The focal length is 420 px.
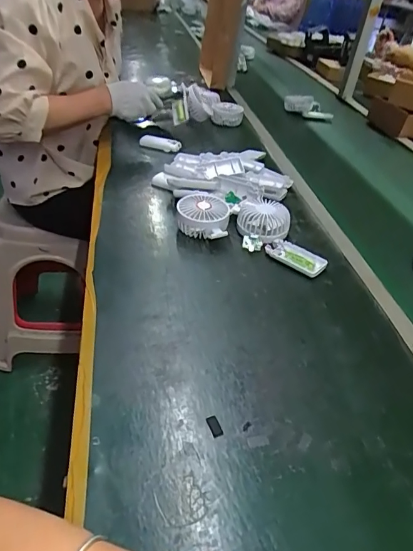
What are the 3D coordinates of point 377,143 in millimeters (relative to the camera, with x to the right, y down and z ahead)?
(508, -391, 1257)

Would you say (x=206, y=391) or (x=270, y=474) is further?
(x=206, y=391)

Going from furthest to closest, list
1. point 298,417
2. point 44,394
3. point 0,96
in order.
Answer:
point 44,394, point 0,96, point 298,417

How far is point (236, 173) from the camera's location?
848 mm

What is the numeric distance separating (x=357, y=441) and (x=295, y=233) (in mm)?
384

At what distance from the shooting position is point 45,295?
152.5 centimetres

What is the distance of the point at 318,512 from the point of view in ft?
1.215

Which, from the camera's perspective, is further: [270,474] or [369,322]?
[369,322]

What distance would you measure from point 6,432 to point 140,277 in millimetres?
818

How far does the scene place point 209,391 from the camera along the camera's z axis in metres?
0.466

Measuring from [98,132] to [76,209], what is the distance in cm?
18.7

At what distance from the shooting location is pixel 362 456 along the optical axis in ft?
1.367

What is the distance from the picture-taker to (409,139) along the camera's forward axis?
4.023 feet

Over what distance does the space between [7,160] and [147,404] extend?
2.399 ft

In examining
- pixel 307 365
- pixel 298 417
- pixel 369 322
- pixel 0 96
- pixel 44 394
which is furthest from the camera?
pixel 44 394

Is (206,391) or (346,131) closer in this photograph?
(206,391)

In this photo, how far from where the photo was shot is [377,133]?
131.2cm

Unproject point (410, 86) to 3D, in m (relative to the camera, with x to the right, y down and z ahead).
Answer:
(0.588, -0.545, 1.223)

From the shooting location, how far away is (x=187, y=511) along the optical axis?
1.197ft

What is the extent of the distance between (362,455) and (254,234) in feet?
1.213

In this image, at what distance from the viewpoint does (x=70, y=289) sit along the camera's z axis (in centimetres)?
150.7

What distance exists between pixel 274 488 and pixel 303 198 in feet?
1.937

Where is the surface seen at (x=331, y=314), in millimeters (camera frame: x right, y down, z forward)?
(172, 54, 585)
